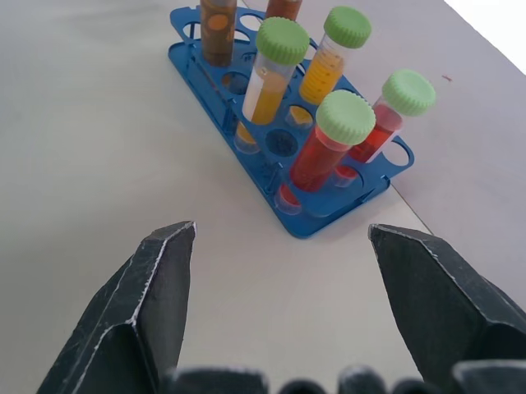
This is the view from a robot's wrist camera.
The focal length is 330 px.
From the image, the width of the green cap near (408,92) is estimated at 1.3 inches.
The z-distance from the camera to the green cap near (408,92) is 8.6 inches.
